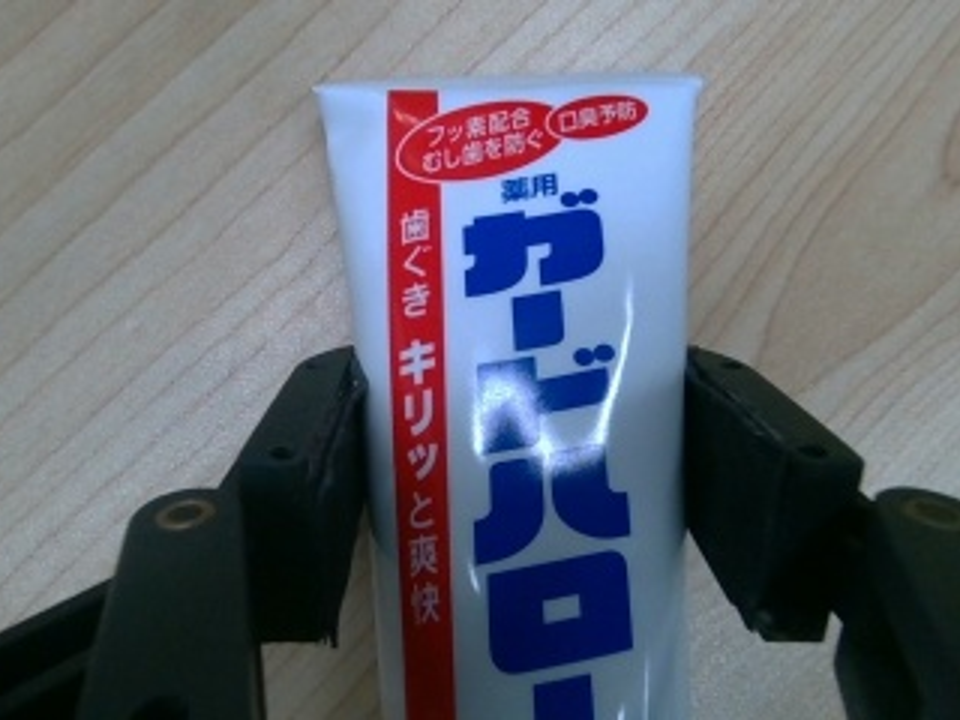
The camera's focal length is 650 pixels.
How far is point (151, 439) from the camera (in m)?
0.109
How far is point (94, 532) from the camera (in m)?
0.108
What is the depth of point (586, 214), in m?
0.092
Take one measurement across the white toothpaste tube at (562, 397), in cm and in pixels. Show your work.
Real span ≈ 3.8 cm
Edge pixels: (370, 397), (679, 397)
Span in pixels = 679 − 370 = 309 px
